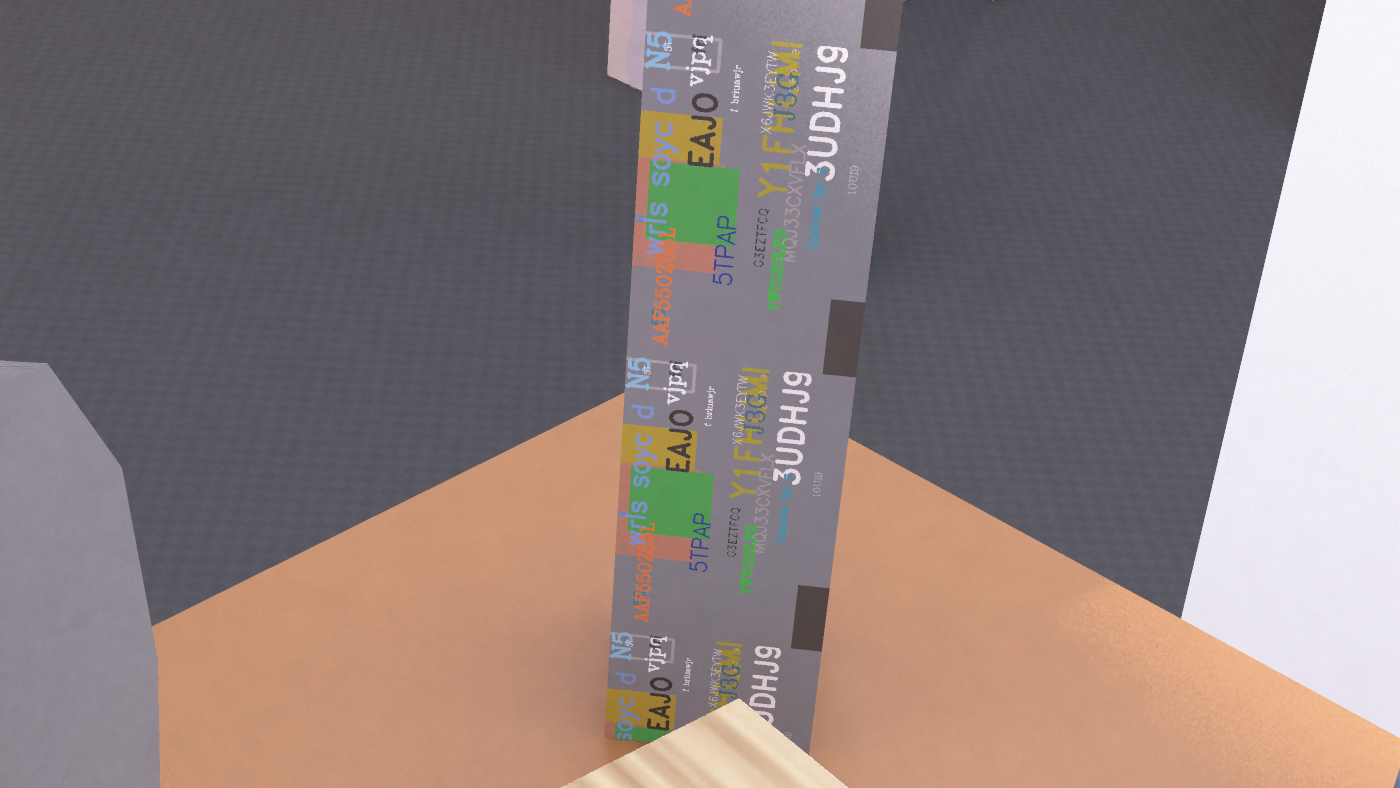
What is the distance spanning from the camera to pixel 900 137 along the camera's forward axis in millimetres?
2373

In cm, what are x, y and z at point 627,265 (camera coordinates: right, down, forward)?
(-7.0, -12.4, 208.6)

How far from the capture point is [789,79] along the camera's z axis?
0.35 m

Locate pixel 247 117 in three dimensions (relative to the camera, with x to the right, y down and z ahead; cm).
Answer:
(-48.1, -29.4, 230.4)

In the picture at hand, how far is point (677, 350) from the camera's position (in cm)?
37.4

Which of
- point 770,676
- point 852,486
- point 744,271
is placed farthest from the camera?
point 852,486

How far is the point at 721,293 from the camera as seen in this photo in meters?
0.37

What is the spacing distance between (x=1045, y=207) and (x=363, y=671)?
188.4cm

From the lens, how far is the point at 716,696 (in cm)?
41.4

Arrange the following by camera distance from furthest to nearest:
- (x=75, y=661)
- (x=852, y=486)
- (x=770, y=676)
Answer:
(x=852, y=486)
(x=770, y=676)
(x=75, y=661)

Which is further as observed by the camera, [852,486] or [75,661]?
[852,486]

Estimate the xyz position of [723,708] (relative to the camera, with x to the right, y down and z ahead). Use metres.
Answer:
(0.004, 0.051, 0.351)

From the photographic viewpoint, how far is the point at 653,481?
389 millimetres

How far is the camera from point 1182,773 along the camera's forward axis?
1.395 feet

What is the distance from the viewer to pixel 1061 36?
8.693 feet

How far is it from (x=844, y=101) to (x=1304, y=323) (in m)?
0.52

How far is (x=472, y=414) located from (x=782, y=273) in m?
1.50

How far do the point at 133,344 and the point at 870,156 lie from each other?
1.64m

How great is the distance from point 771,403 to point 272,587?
0.13m

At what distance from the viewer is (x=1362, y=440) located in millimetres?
820

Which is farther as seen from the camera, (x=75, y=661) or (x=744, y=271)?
(x=744, y=271)

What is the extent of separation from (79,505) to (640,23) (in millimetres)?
2269
